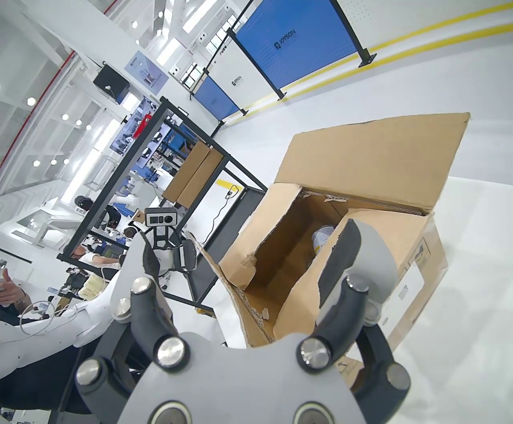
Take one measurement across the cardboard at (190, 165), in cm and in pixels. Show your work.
Real size ≈ 29.3 cm
Edges: (168, 199), (205, 144)
Apparent size = √((205 - 168)² + (199 - 144)²) = 66 px
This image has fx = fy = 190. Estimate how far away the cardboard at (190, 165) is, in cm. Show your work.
Distance from the camera = focal length × real size / apparent size = 190 × 29.3 / 66 = 84.3 cm
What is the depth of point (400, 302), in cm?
22.6
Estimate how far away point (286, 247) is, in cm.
48.8
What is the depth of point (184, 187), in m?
0.850
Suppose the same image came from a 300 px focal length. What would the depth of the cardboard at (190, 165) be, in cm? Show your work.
Distance from the camera = focal length × real size / apparent size = 300 × 29.3 / 66 = 133.2 cm
